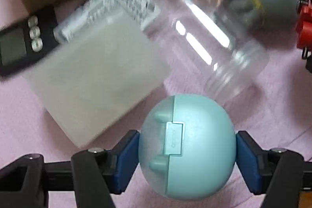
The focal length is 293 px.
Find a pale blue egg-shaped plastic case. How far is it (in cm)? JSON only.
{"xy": [188, 147], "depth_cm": 13.0}
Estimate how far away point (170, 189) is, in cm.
12.9
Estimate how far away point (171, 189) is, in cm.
12.9
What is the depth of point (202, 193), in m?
0.130
